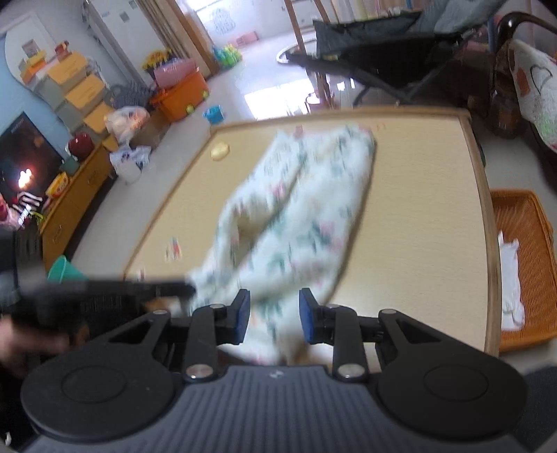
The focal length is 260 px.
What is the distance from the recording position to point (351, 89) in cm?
128.9

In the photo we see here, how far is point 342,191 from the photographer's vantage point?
260 millimetres

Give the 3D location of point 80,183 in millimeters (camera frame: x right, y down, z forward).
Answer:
(-1454, -371, 1503)

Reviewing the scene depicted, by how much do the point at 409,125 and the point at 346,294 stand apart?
0.900ft

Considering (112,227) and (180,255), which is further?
(112,227)

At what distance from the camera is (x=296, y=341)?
20.3cm

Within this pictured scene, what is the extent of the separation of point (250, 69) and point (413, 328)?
2.838 meters

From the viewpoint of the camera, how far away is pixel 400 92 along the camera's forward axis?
2.104 feet

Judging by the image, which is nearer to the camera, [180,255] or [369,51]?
[180,255]

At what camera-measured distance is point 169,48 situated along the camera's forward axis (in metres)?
2.183

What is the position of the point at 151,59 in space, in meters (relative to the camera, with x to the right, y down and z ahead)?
(-1.303, -1.845, 2.047)

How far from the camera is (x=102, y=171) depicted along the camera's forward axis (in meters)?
1.711

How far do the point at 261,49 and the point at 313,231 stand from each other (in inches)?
136.53

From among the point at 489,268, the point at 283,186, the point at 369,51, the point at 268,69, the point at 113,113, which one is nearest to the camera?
the point at 489,268

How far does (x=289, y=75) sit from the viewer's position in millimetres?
1810

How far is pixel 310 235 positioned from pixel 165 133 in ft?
7.303

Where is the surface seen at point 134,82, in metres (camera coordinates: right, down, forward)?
(-1.453, -1.565, 2.055)

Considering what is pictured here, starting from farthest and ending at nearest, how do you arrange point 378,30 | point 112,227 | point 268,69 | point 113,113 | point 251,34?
point 251,34, point 268,69, point 113,113, point 112,227, point 378,30

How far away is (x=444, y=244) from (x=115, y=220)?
1778 mm

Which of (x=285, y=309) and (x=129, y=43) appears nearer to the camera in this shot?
(x=285, y=309)

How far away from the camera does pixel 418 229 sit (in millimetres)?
235

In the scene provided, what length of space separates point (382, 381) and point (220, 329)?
0.061 meters

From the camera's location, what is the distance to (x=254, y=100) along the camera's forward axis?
5.623ft
